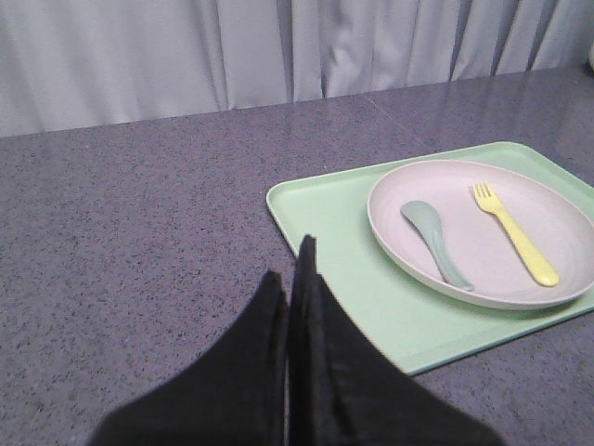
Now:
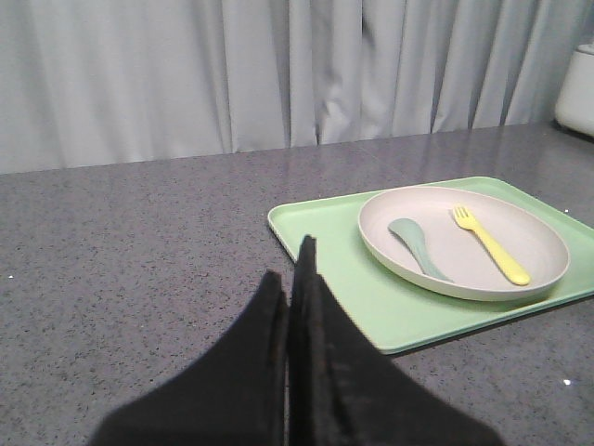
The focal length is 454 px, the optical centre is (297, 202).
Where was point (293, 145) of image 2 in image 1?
[296, 99]
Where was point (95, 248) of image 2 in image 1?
[75, 238]
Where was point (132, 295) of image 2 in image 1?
[115, 300]
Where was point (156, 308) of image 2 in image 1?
[142, 316]
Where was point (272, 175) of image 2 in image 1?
[272, 139]
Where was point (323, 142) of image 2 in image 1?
[329, 95]
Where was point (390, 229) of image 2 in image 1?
[402, 213]
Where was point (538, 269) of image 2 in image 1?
[568, 267]
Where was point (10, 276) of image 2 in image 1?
out of view
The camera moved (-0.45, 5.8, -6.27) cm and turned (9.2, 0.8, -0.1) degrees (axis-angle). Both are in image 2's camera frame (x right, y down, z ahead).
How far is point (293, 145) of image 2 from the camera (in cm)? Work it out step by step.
Match in image 1: (296, 99)
Lens distortion: small
Without the rotation = (296, 99) rotated by (-9.2, -0.8, 0.1) degrees = (290, 174)
Disparity in y = 174 - 145 = 29 px
Pixels from centre = 174 - 202 = -28 px
Depth = (focal length × move down - pixels from centre × move ahead) / disparity = (454 × 5.8 - (-28) × (-6.27)) / 29 = (2633.2 - 175.56) / 29 = 2457.64 / 29 = 84.7 cm
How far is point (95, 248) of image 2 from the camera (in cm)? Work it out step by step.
Match in image 1: (75, 238)
Lens distortion: small
Without the rotation = (75, 238) rotated by (-9.2, -0.8, 0.1) degrees = (61, 313)
Disparity in y = 313 - 248 = 65 px
Pixels from centre = 313 - 202 = 111 px
Depth = (focal length × move down - pixels from centre × move ahead) / disparity = (454 × 5.8 - 111 × (-6.27)) / 65 = (2633.2 - (-695.97)) / 65 = 3329.17 / 65 = 51.2 cm
